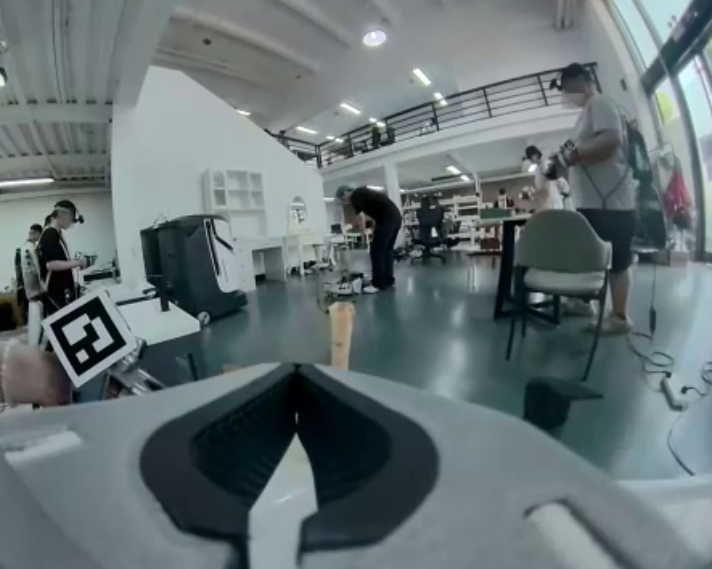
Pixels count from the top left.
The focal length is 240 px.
Q1. Find the depth of the spot at (502, 94).
A1. 4.2 m

Q2. What's the camera's distance to the spot at (299, 65)?
A2. 5.3 m

Q3. Is it more than 0.6 m from the camera to the spot at (95, 121)?
A3. yep

Q4. How far is the spot at (299, 65) located from the spot at (95, 121)?
A4. 6.3 m

Q5. Compute the depth of the spot at (262, 245) in camera coordinates.
A5. 3.5 m

Q6. Compute the norm of the vector from the spot at (262, 245) to the spot at (425, 132).
A6. 4.8 m

Q7. Measure how far the spot at (404, 336) and the spot at (211, 153) are from each other.
A7. 3.6 m

